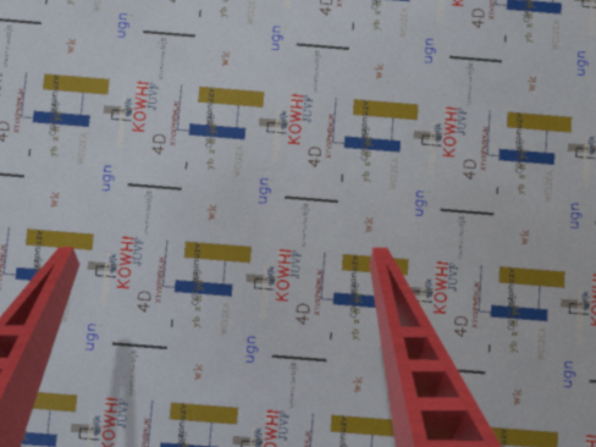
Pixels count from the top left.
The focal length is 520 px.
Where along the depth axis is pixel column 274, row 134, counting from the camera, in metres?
0.186 m
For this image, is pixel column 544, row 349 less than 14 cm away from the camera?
no
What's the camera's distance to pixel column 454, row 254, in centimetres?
18.9 cm
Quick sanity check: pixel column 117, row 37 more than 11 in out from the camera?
no
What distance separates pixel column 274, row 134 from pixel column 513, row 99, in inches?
3.5 in
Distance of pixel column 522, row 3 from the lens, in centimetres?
19.4 cm
